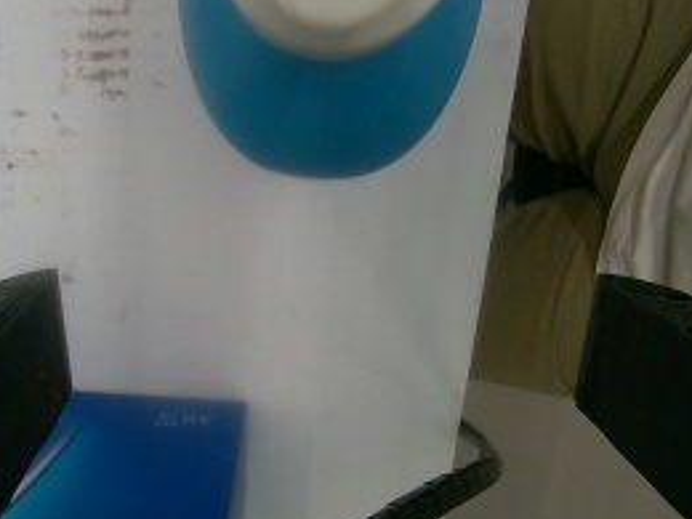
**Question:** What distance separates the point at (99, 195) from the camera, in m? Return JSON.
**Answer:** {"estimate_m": 0.333}

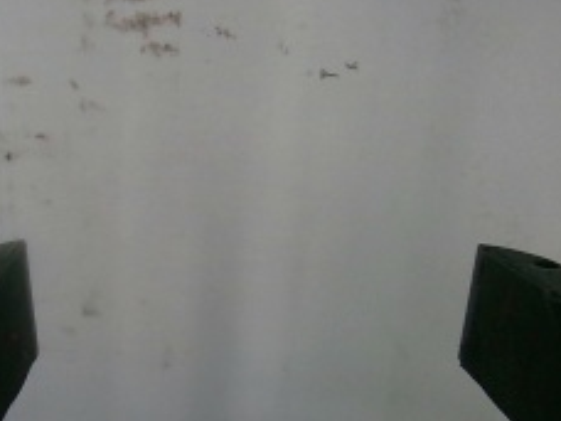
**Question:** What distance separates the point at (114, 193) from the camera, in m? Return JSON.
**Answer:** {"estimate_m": 0.221}

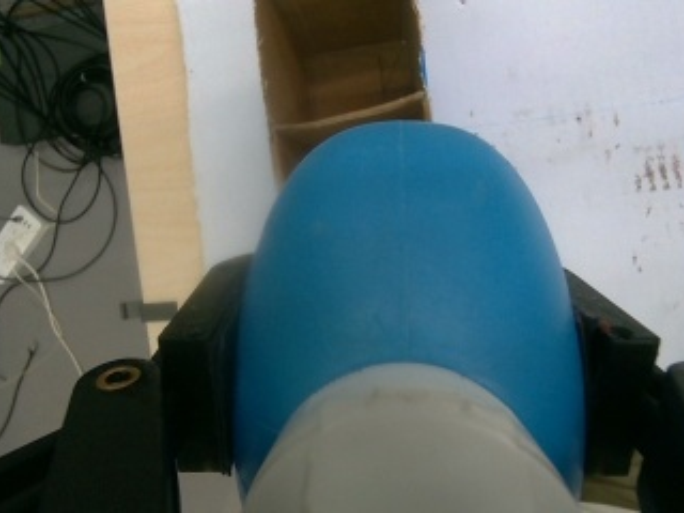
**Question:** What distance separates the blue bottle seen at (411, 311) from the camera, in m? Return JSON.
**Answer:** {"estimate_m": 0.071}

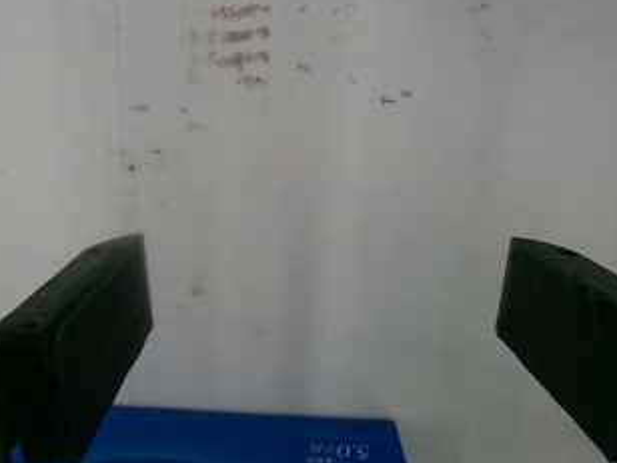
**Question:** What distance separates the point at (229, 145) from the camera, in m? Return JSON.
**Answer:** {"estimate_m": 0.224}

